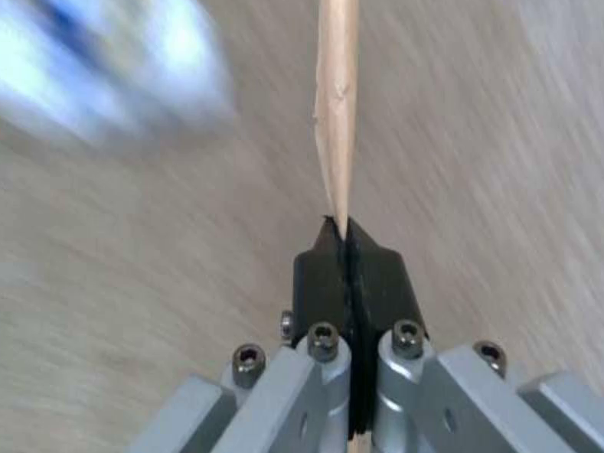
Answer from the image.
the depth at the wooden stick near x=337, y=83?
about 12.9 cm
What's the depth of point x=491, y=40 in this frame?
about 21.2 cm
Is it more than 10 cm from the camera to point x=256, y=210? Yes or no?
yes
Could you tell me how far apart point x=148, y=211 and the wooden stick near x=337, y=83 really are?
about 13.4 cm
